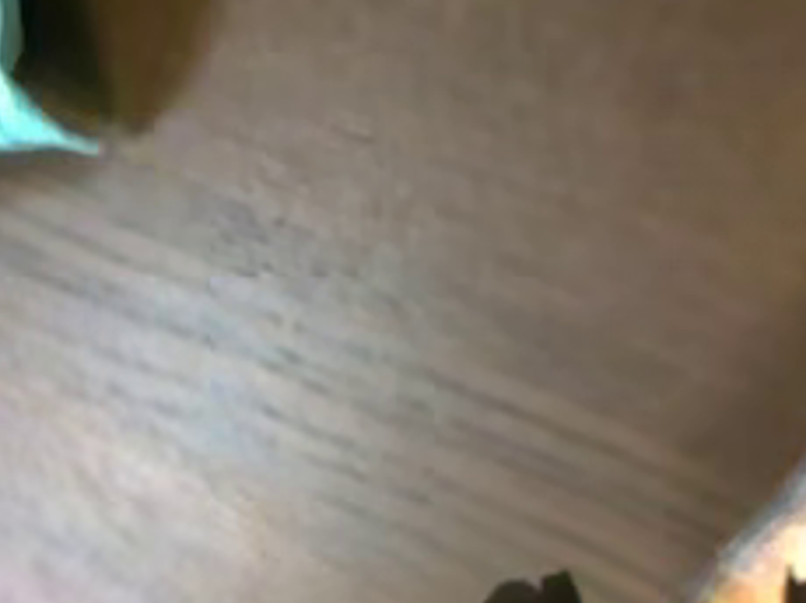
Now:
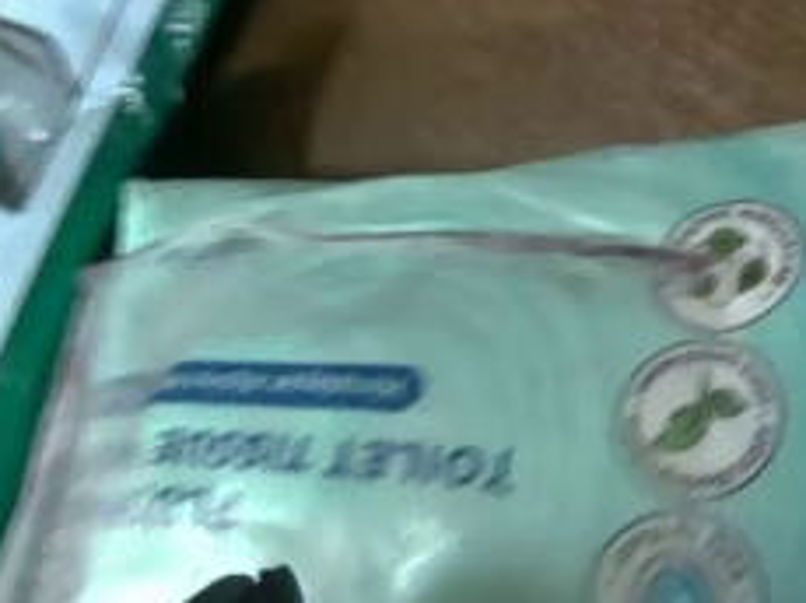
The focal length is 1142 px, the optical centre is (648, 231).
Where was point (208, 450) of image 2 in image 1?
out of view
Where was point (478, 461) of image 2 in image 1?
out of view
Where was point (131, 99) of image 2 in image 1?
out of view
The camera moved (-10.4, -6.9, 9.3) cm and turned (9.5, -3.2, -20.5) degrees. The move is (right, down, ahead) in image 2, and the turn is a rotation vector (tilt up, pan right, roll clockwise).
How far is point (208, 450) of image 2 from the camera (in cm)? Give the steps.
Same point in image 1: out of view, so can't triangulate
Depth ≈ 11.2 cm
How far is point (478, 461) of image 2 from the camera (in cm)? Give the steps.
Same point in image 1: out of view, so can't triangulate
Depth ≈ 10.1 cm
